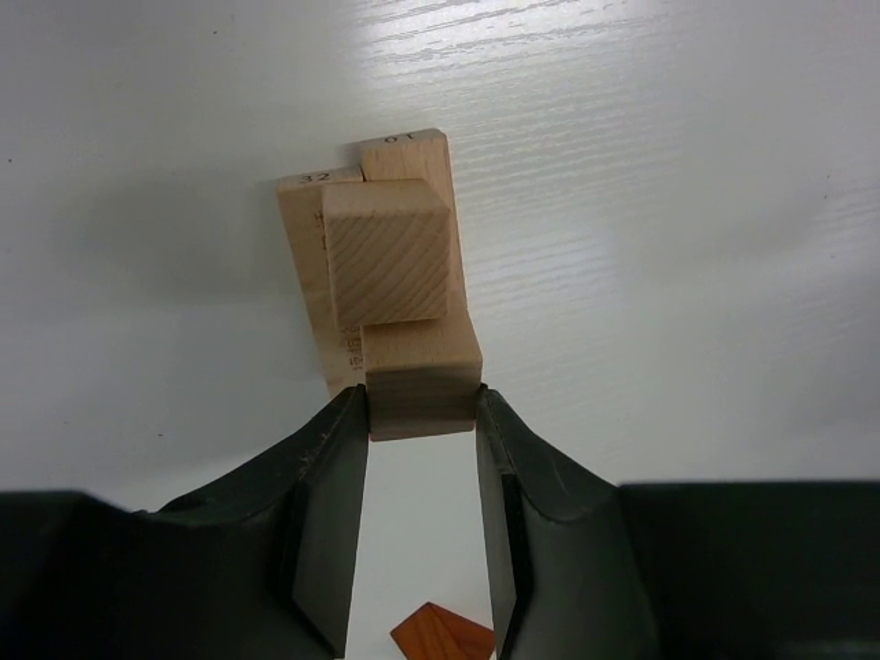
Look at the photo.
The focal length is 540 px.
* **the brown wooden block at pixel (387, 227) real width:** 3.0 cm
* **measured depth of the brown wooden block at pixel (387, 227):** 12.8 cm
